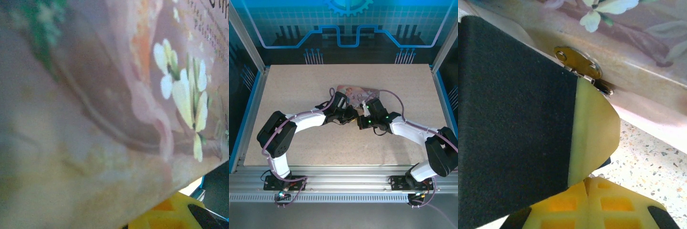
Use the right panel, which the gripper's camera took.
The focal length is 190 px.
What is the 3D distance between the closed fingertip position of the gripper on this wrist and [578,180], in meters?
0.034

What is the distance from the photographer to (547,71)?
5.3 cm

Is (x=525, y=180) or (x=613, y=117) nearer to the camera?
(x=525, y=180)

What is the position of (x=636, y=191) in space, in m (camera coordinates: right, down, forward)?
(0.055, 0.066, 0.157)

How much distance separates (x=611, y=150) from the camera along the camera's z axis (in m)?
0.077

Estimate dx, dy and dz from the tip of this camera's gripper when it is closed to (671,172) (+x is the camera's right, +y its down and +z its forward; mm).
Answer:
(73, 12, 54)

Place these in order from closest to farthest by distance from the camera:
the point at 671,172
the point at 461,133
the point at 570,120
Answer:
the point at 461,133
the point at 570,120
the point at 671,172

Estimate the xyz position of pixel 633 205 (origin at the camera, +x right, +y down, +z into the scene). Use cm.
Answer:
(2.1, 3.2, 6.3)

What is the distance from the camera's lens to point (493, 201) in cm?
4.3

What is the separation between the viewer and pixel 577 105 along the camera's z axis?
0.199ft

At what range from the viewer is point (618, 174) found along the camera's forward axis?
0.166 m

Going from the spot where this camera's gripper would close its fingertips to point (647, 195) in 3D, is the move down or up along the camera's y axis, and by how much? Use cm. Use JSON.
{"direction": "down", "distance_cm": 3.3}

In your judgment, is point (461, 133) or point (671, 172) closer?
point (461, 133)

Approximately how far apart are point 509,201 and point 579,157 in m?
0.024

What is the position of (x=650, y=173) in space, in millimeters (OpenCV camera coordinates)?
(67, 50, 154)

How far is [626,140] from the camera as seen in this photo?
0.547 feet

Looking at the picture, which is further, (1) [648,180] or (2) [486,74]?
(1) [648,180]

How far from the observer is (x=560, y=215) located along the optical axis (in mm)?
60

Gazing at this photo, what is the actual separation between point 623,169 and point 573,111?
0.124 m

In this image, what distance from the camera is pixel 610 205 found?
0.072 meters

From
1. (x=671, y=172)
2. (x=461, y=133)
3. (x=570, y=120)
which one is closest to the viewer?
(x=461, y=133)

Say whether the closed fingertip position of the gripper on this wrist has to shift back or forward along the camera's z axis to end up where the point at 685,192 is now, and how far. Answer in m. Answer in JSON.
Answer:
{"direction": "forward", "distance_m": 0.048}

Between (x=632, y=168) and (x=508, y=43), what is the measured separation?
0.149 m

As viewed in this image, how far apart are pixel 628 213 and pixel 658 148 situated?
0.110 m

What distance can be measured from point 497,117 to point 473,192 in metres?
0.016

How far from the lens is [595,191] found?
0.073 meters
